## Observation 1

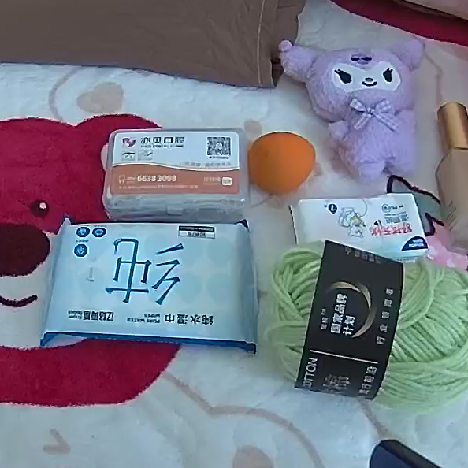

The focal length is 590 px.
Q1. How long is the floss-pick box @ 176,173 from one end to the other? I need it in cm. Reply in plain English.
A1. The object referred to as the floss-pick box @ 176,173 is roughly 8.8 centimeters long.

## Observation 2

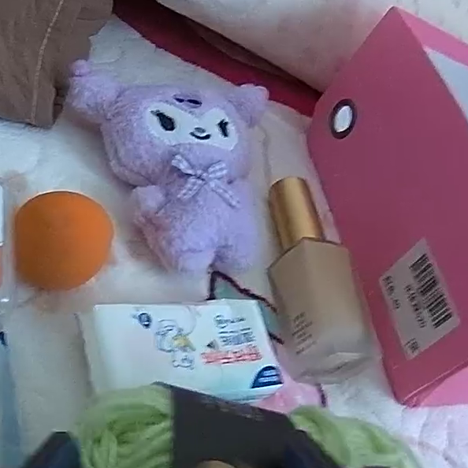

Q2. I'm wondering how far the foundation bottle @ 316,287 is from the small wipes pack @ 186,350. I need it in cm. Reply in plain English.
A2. Measured point to point, the small wipes pack @ 186,350 and the foundation bottle @ 316,287 are 8.0 centimeters apart.

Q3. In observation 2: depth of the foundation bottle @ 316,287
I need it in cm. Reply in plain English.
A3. Along the camera's viewing axis, the foundation bottle @ 316,287 is 27.4 centimeters out.

